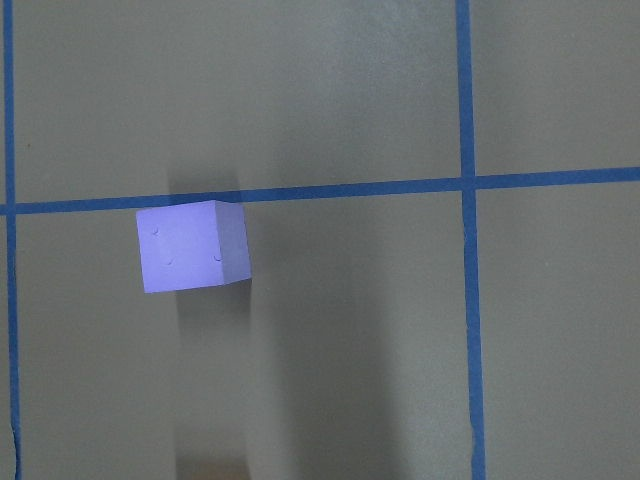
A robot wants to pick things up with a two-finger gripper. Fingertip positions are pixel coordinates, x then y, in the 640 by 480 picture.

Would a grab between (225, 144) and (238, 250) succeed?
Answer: No

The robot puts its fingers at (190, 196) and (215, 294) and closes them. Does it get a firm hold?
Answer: Yes

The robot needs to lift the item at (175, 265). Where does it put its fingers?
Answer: [[179, 193], [208, 301]]

